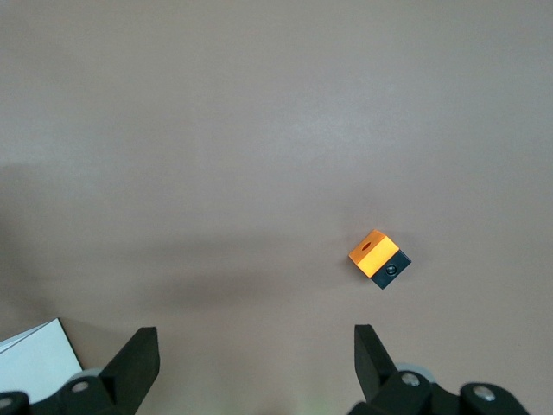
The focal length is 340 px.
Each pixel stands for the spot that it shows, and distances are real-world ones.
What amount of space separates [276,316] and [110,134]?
0.47 metres

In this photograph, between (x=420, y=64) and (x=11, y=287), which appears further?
(x=11, y=287)

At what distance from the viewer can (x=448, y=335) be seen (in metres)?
0.66

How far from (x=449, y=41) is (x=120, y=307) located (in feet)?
2.63

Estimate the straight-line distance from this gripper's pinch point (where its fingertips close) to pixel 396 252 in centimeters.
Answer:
45.5

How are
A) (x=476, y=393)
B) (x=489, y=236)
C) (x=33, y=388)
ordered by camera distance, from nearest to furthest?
(x=476, y=393), (x=33, y=388), (x=489, y=236)

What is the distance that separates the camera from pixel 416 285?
0.65 meters

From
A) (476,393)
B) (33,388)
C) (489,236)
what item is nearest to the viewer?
(476,393)

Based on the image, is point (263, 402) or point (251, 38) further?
point (263, 402)

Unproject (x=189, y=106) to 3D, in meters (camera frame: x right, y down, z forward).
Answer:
(-0.165, -0.189, 0.618)

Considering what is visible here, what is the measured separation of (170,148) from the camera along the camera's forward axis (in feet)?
2.05

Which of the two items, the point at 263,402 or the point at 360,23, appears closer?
the point at 360,23

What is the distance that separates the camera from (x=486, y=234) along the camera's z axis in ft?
2.10

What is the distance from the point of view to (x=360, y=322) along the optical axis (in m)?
0.66

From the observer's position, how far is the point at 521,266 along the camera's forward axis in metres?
0.65

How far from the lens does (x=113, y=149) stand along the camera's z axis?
627 millimetres

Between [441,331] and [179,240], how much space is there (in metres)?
0.55

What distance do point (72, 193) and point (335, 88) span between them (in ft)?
1.76

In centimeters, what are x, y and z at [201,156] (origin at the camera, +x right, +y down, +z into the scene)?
(-14.4, -9.7, 62.7)

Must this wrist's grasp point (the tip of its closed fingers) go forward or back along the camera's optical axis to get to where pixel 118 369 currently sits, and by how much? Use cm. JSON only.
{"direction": "back", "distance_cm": 4.1}

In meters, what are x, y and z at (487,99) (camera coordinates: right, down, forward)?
(0.387, -0.202, 0.613)

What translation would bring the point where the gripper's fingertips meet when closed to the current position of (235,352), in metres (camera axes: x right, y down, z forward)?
(-0.075, 0.228, 0.504)

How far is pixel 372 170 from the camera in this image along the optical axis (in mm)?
628

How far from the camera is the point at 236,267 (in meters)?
0.65

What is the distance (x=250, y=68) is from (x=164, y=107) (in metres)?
0.17

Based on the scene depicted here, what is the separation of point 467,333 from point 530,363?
0.474 feet

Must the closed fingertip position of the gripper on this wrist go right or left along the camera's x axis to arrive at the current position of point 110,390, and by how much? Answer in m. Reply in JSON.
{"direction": "left", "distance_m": 0.048}
